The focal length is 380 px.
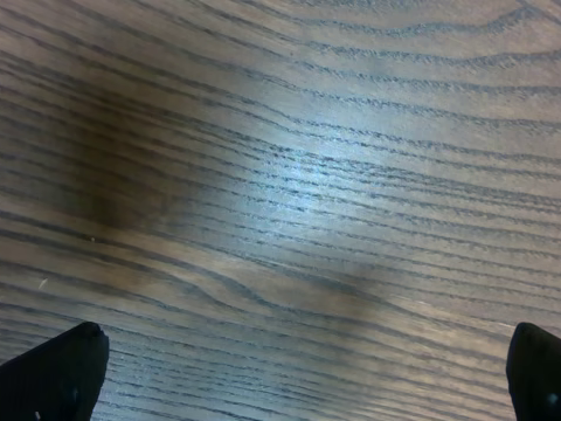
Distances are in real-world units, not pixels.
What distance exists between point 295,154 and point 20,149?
85 mm

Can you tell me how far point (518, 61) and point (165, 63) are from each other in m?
0.13

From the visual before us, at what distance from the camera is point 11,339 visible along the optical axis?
125mm

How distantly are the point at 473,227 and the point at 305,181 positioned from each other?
71 millimetres

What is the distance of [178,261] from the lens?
0.427 ft

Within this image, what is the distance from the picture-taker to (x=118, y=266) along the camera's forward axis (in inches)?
5.01

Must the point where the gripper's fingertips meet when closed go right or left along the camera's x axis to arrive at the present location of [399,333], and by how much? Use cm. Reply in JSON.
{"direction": "right", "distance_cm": 4.2}

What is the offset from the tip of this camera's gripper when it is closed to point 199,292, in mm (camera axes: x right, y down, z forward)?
(-32, -6, 37)

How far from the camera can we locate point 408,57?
13.5 cm

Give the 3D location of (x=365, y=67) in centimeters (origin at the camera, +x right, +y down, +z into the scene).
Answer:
(3.0, -5.1, 13.3)

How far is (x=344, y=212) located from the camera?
137mm

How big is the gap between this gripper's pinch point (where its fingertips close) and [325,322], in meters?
0.05

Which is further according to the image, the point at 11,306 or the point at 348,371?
the point at 348,371

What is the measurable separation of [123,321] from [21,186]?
0.05 m

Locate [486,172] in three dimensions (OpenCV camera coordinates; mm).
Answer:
(81, -15, 145)

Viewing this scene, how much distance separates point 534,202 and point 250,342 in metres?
0.13

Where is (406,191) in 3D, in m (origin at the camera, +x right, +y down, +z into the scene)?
(0.047, -0.007, 0.140)

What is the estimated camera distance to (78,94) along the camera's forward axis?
12.0 centimetres

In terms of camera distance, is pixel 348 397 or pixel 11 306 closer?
pixel 11 306

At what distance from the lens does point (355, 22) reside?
0.428 ft

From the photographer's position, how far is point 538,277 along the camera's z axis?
0.504 feet

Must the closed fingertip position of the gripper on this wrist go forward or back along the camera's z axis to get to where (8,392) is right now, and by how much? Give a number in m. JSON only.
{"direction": "back", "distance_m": 0.028}

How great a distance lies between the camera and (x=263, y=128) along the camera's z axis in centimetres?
13.0

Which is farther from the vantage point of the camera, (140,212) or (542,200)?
(542,200)
